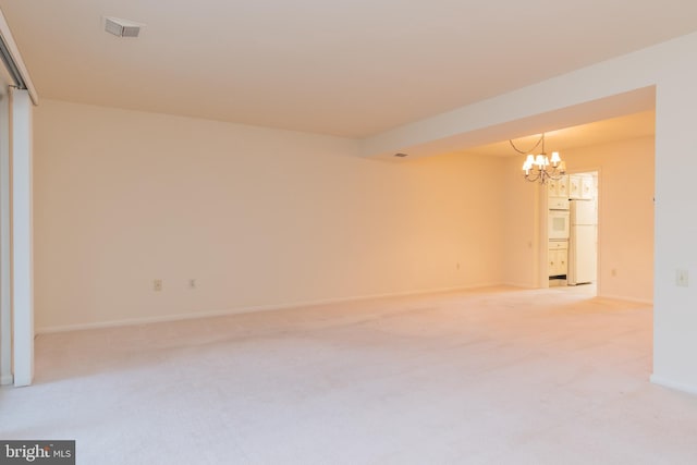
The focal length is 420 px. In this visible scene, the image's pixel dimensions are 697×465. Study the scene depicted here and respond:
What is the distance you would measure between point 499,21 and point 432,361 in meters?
2.52

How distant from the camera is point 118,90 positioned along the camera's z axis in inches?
158

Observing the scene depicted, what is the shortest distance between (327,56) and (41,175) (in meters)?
3.28

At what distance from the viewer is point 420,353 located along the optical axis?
361cm

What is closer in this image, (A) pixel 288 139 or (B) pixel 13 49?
(B) pixel 13 49

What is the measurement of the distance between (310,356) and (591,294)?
525 centimetres

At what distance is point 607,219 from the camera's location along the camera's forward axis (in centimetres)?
636

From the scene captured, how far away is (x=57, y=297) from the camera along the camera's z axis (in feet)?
14.4

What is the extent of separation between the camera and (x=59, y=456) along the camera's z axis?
2.04 metres

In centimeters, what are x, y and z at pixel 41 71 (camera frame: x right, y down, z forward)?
(-258, -135, 350)

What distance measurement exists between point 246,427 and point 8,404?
1571mm

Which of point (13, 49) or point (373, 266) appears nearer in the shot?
point (13, 49)

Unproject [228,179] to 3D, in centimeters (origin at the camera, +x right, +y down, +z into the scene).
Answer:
(-151, -67, 523)

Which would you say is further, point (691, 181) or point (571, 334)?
point (571, 334)

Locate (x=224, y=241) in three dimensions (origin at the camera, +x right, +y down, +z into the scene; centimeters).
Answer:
(-155, 11, 524)

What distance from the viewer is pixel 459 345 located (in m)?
3.82

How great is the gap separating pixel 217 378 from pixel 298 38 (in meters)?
2.49

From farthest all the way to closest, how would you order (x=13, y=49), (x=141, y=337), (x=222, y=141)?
(x=222, y=141)
(x=141, y=337)
(x=13, y=49)

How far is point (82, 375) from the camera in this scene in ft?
10.2

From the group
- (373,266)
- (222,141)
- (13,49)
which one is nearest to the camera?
(13,49)

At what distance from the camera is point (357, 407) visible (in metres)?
2.54

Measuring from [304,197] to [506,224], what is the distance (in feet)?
13.6

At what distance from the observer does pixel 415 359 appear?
3.44 m
